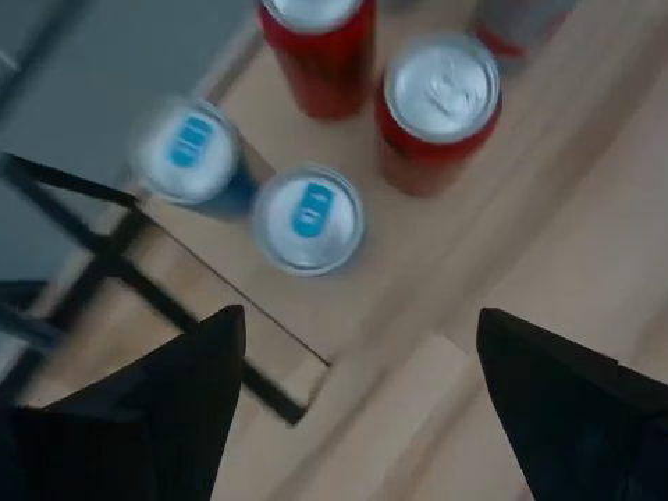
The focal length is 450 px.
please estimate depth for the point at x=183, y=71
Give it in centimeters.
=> 130.1
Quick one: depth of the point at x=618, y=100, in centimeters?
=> 36.7
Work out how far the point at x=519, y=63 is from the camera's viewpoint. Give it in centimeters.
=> 31.5
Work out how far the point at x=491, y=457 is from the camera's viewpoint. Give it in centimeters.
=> 36.1
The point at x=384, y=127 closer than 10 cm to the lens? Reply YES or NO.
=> NO
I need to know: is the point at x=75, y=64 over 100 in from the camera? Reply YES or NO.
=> NO
